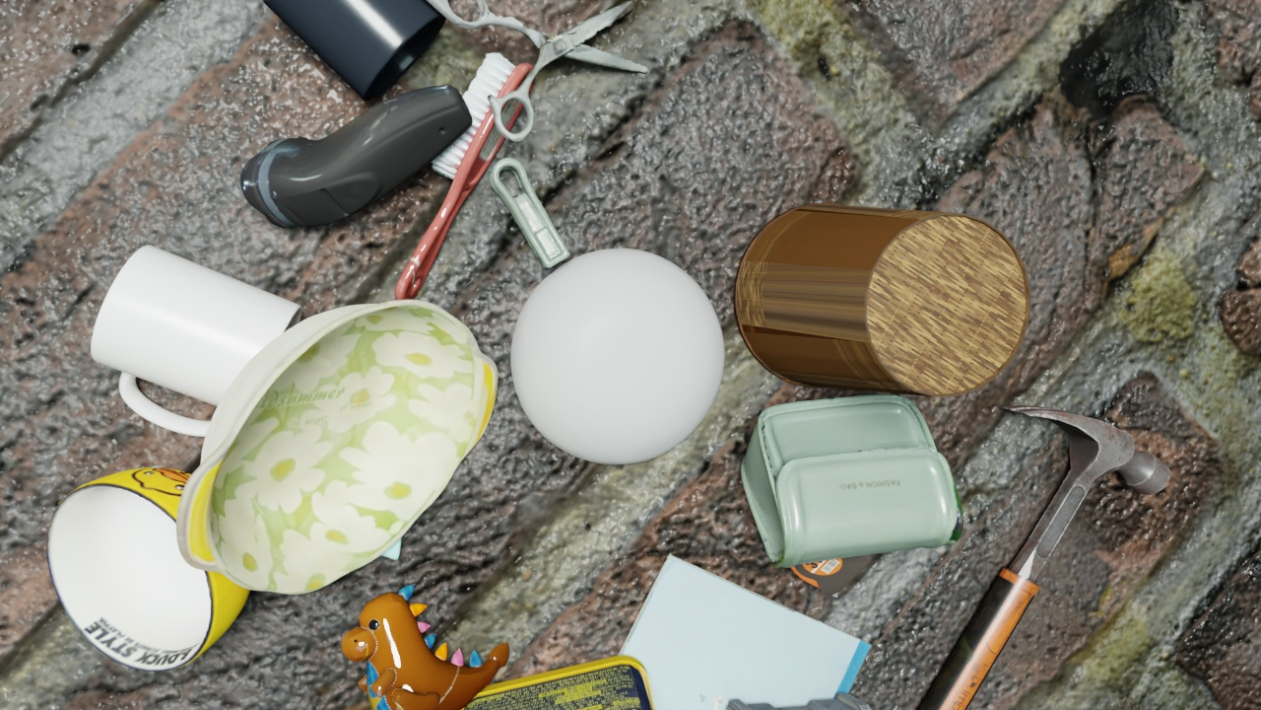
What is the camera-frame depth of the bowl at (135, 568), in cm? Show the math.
Edge pixels: (93, 480), (188, 662)
True size parallel to the image plane ≈ 12.2 cm
Size in pixels = √((188 - 93)² + (662 - 480)²) = 205 px
Focal length ≈ 900 px
Distance from the camera = focal length × true size / size in pixels = 900 × 12.2 / 205 = 53.6 cm
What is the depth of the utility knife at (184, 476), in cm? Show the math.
Edge pixels: (134, 478), (397, 560)
True size parallel to the image plane ≈ 17.7 cm
Size in pixels = √((397 - 134)² + (560 - 478)²) = 275 px
Distance from the camera = focal length × true size / size in pixels = 900 × 17.7 / 275 = 57.9 cm
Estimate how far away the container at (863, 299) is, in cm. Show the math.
Edge pixels: (734, 291), (1030, 308)
True size parallel to the image plane ≈ 18.6 cm
Size in pixels = √((1030 - 734)² + (308 - 291)²) = 296 px
Distance from the camera = focal length × true size / size in pixels = 900 × 18.6 / 296 = 56.6 cm
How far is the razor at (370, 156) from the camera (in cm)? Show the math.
Edge pixels: (247, 201), (471, 118)
True size parallel to the image plane ≈ 14.4 cm
Size in pixels = √((471 - 247)² + (201 - 118)²) = 239 px
Distance from the camera = focal length × true size / size in pixels = 900 × 14.4 / 239 = 54.2 cm
